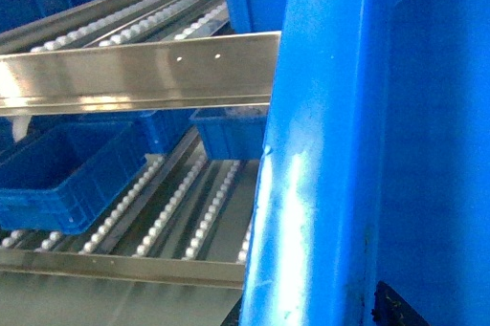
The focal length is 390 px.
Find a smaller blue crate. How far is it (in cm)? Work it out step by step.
Position in the image: (71, 192)
Opposite edges: (2, 226), (138, 128)
Size in the image = √((138 - 2)² + (226 - 128)²) = 168 px
Actual size ≈ 50.7 cm
Depth = focal length × actual size / size in the image = 390 × 50.7 / 168 = 117.7 cm
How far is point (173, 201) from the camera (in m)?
1.191
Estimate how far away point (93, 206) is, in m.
1.160
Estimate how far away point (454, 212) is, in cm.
22.0
